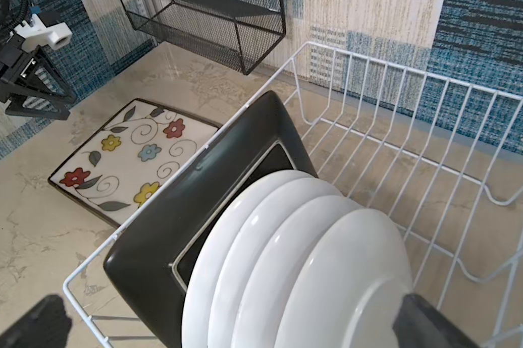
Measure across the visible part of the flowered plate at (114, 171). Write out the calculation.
Actual span: about 21.3 cm
Opposite edges: (81, 203), (177, 110)
Span in pixels = sqrt((177 - 81)^2 + (203 - 110)^2) = 134 px
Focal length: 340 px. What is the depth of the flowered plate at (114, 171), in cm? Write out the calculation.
Distance from the camera = focal length * actual span / span in pixels = 340 * 21.3 / 134 = 54.0 cm
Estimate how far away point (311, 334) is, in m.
0.218
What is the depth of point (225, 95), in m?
0.670
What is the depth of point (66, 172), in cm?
56.2
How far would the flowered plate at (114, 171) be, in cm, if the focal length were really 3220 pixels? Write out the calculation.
Distance from the camera = focal length * actual span / span in pixels = 3220 * 21.3 / 134 = 511.8 cm
